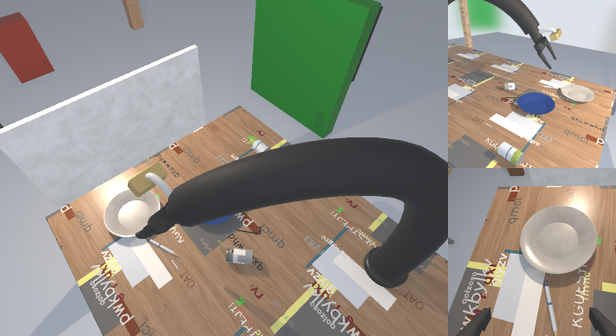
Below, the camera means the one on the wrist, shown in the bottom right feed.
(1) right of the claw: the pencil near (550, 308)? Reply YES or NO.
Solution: YES
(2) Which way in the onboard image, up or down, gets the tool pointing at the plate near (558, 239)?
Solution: up
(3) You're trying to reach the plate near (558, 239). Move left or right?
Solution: right
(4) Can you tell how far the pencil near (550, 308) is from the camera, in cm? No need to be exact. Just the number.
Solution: 22
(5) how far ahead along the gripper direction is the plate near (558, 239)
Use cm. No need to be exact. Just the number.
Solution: 17
